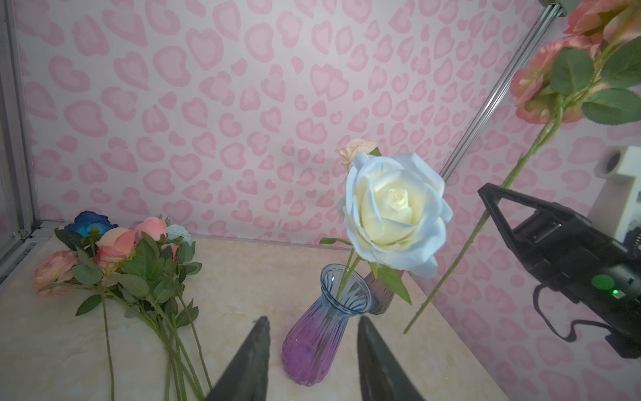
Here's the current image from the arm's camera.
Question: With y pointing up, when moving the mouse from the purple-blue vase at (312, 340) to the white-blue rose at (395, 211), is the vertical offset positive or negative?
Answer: positive

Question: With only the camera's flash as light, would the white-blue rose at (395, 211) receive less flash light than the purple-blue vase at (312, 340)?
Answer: no

